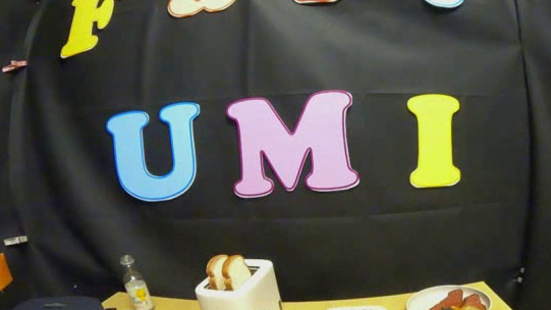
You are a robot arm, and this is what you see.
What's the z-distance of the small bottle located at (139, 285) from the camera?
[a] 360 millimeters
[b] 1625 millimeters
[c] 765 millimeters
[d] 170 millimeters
c

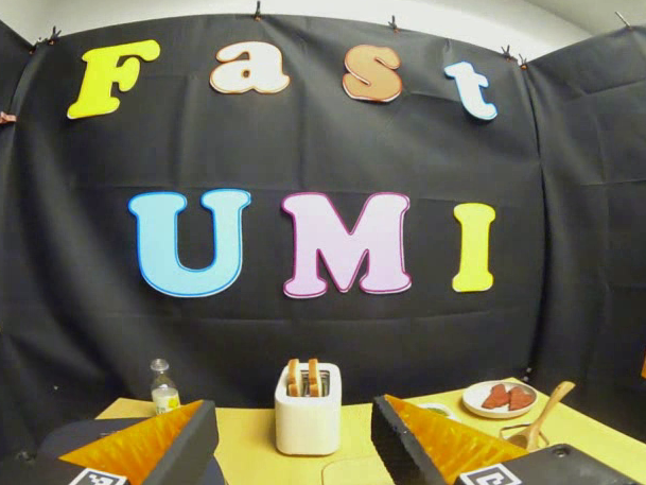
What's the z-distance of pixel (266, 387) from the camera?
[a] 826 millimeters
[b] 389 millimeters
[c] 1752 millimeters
a

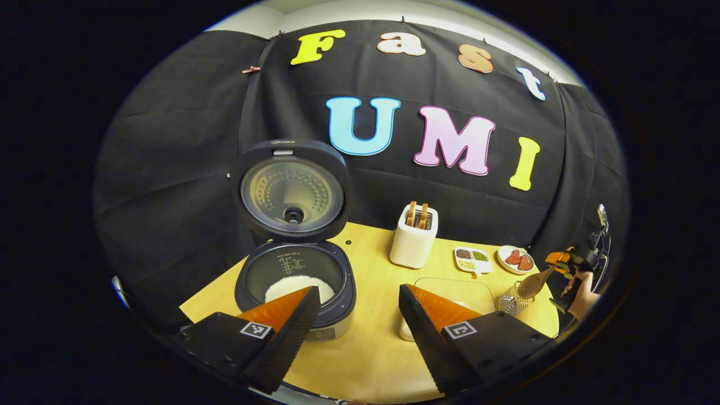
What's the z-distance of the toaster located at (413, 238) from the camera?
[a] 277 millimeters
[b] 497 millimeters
b

